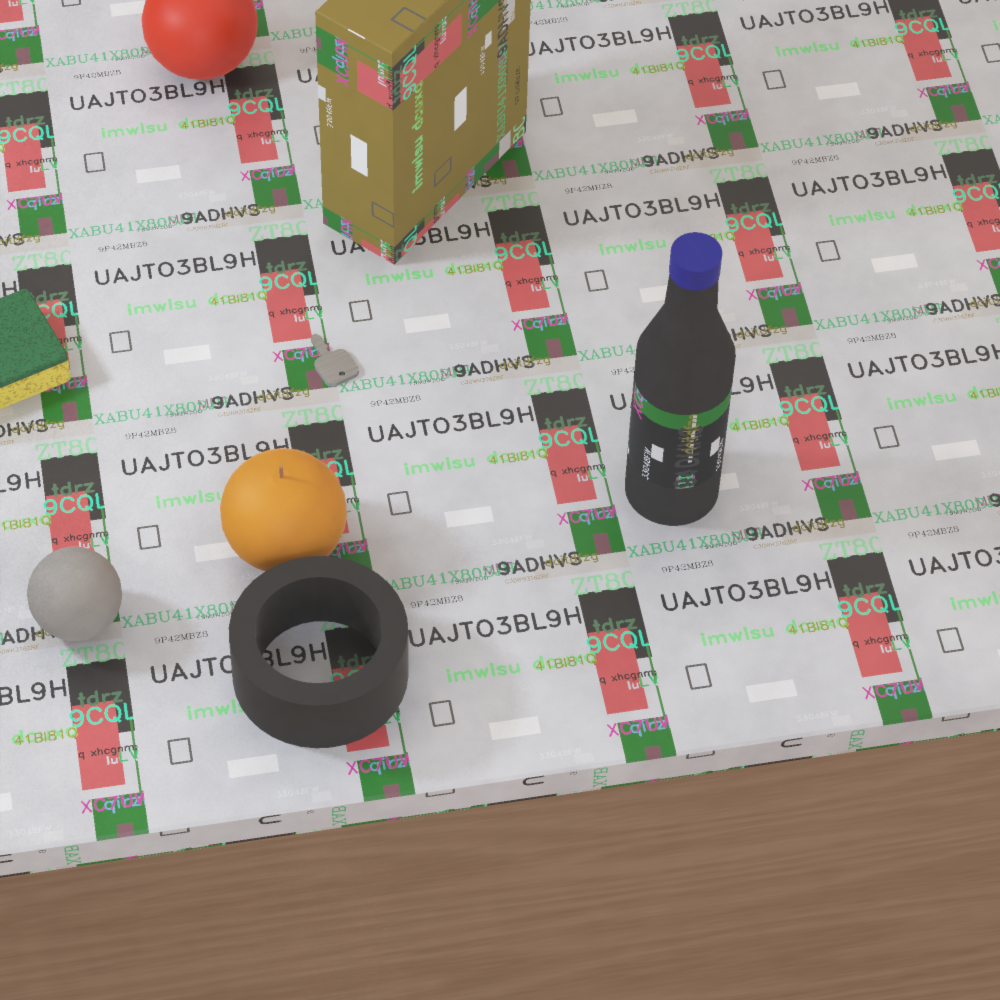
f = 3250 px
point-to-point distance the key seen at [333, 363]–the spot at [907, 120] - 0.45 meters
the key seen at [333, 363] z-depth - 2.11 meters
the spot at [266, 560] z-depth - 1.98 meters
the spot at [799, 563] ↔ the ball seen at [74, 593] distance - 0.45 meters
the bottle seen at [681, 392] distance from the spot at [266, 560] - 0.27 meters
